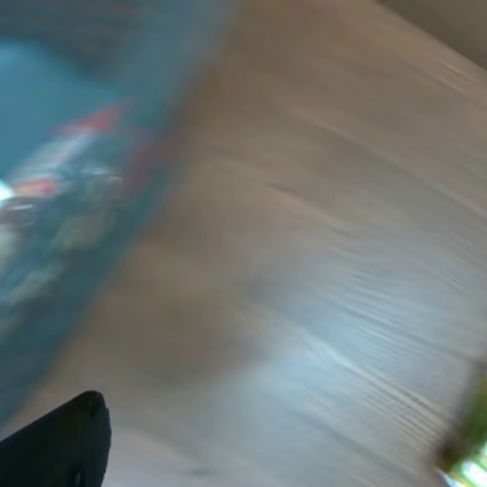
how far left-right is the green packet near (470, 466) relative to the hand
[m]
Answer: 0.154 to the right
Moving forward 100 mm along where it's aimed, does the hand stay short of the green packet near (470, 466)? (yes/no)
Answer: Yes.
